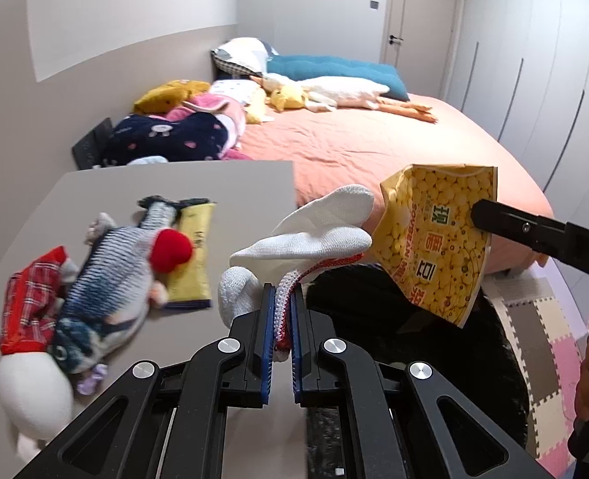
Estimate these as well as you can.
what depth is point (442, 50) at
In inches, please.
approx. 88.3 inches
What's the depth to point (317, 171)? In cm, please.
approx. 95.4 centimetres
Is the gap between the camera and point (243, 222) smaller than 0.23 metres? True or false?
false
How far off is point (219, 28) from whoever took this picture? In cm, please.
approx. 148.7 centimetres
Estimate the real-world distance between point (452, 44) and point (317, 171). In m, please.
approx. 2.937 metres
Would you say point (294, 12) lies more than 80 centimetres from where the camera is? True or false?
true
